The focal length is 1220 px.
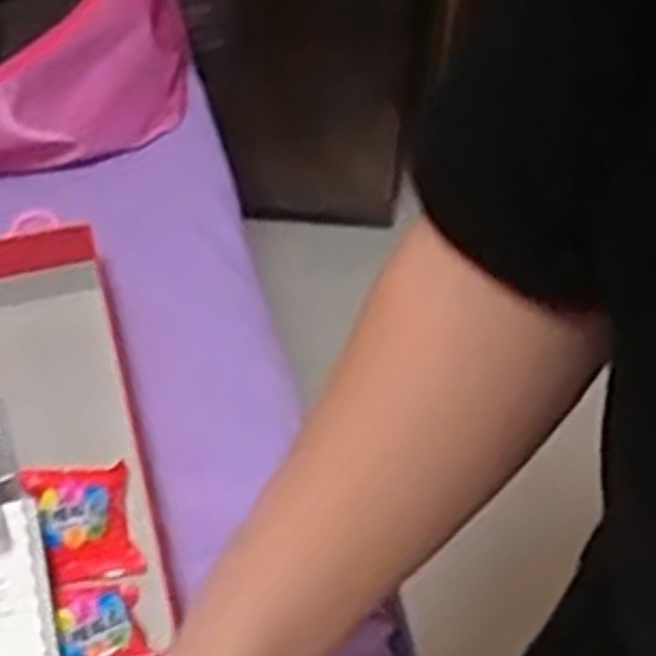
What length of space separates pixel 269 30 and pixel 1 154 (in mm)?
530

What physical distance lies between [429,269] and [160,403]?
1.274ft

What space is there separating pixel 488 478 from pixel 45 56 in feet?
1.559

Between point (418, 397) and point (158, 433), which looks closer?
point (418, 397)

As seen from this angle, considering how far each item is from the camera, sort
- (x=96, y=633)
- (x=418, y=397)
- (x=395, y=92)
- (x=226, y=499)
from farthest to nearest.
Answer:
(x=395, y=92)
(x=226, y=499)
(x=96, y=633)
(x=418, y=397)

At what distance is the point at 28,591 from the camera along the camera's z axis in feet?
2.088

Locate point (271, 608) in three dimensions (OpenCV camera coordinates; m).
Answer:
(-0.020, 0.101, 0.433)

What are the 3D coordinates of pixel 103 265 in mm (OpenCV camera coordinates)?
(-149, -42, 805)

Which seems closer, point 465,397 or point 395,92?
point 465,397

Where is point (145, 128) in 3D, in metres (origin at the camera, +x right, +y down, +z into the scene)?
(-0.131, -0.142, 0.876)

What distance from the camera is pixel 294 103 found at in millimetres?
1361

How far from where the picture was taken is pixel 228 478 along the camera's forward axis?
779 mm

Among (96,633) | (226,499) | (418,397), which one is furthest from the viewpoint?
(226,499)

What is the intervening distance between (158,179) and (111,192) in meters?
0.036

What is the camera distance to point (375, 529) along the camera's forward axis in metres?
0.436

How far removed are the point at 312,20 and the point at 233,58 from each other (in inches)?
3.66

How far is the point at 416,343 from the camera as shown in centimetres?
43.0

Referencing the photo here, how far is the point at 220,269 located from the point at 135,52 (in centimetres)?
15.9

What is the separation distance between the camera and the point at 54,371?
0.765 meters

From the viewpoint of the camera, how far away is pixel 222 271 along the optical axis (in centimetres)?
83.5

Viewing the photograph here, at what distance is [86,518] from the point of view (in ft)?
2.262

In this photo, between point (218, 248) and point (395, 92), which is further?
point (395, 92)

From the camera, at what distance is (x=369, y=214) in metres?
1.470
